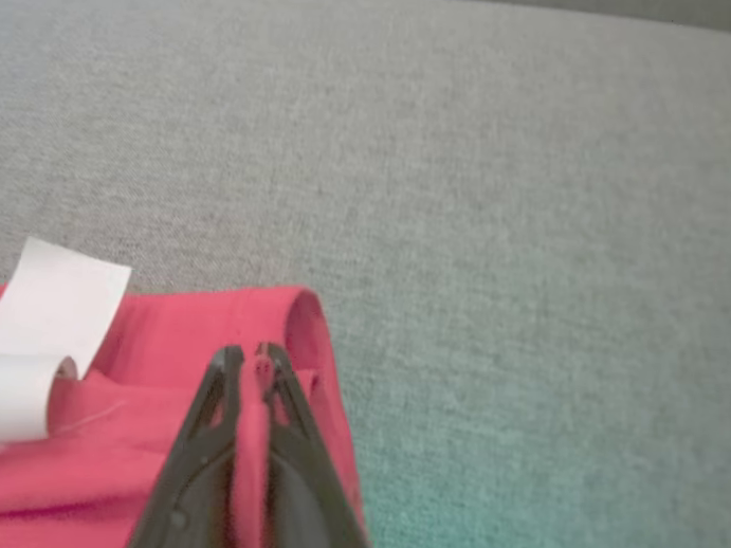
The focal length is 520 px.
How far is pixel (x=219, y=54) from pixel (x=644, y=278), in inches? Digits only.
6.4
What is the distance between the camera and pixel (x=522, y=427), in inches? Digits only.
5.2
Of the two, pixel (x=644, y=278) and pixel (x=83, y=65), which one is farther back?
pixel (x=83, y=65)
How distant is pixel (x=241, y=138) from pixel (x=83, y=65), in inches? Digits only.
3.1
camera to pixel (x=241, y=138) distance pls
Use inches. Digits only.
6.9
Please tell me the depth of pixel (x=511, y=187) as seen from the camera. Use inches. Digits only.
6.9
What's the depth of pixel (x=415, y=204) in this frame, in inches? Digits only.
6.5
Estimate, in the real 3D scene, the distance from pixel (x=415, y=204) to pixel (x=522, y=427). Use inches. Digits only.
2.8
